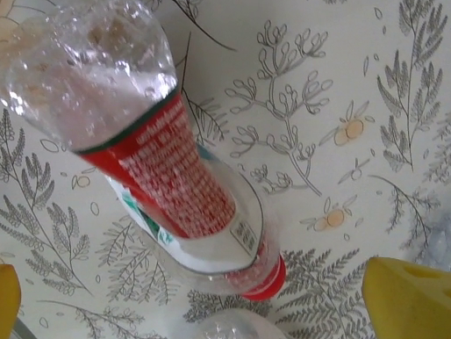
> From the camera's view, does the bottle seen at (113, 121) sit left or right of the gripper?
left
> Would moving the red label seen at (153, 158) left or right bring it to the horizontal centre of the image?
right
